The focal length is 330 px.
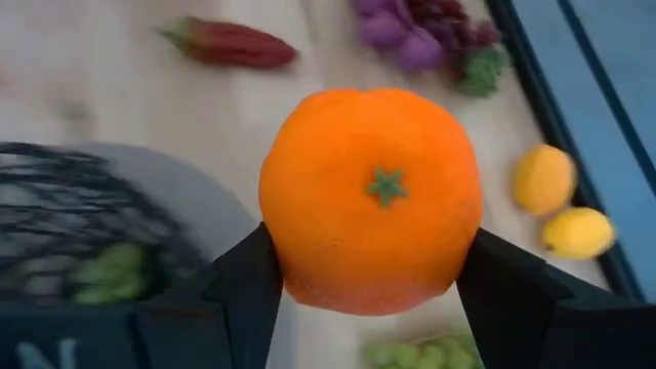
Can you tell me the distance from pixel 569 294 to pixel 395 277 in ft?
0.12

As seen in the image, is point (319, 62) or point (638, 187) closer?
point (319, 62)

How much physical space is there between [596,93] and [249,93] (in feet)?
5.55

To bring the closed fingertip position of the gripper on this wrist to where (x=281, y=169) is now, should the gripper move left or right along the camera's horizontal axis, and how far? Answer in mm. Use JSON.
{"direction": "left", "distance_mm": 23}

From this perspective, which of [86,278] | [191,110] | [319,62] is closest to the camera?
[86,278]

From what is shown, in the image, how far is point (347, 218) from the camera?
0.264 ft

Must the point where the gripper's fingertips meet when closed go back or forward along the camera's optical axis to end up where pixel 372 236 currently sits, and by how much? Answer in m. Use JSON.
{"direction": "back", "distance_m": 0.029}

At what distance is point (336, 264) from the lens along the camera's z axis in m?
0.08

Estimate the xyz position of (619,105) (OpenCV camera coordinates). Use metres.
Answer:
(1.290, -0.338, 1.447)

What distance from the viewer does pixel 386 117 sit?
3.37 inches

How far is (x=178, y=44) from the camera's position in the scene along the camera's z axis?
0.33 metres

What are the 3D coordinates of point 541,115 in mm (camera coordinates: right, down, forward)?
(258, -80, 396)

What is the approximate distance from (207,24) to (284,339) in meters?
0.32

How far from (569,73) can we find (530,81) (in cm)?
137.0

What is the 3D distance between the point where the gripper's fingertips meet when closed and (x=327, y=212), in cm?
3.2

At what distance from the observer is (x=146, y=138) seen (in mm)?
328

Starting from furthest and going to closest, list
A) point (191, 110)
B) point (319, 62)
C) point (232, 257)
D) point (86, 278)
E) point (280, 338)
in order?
point (319, 62), point (191, 110), point (280, 338), point (86, 278), point (232, 257)

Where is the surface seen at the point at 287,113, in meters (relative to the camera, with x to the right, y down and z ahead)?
(-0.043, -0.074, 0.358)

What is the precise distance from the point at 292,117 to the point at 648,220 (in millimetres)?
1830

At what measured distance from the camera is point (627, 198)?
135.2 centimetres

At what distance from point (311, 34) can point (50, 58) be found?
0.882 feet

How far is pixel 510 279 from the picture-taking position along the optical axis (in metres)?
0.07

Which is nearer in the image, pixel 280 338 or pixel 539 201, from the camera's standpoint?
pixel 280 338

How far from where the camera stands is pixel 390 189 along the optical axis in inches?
3.14

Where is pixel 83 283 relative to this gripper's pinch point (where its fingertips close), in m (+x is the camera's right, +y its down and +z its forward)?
(-0.182, 0.053, 0.122)

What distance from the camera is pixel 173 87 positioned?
1.128 feet

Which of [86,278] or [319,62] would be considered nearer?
[86,278]
